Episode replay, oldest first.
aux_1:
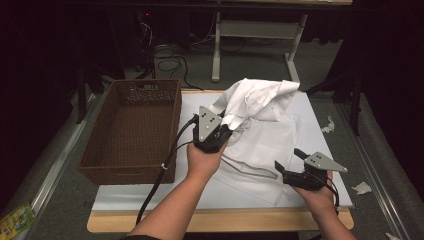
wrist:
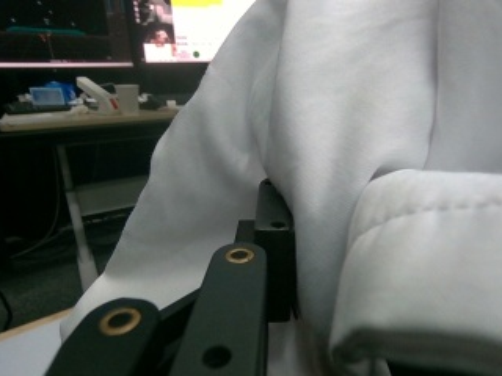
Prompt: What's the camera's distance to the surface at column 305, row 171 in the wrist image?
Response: 8.9 cm.

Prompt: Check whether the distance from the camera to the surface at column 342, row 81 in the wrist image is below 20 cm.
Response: Yes.

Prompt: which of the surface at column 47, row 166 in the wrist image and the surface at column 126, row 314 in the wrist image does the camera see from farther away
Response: The surface at column 47, row 166 in the wrist image.

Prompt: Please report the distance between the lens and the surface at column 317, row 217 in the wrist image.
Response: 8.6 cm.

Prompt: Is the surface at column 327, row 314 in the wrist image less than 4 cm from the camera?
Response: No.

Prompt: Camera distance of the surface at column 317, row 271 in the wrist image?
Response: 8.5 cm.

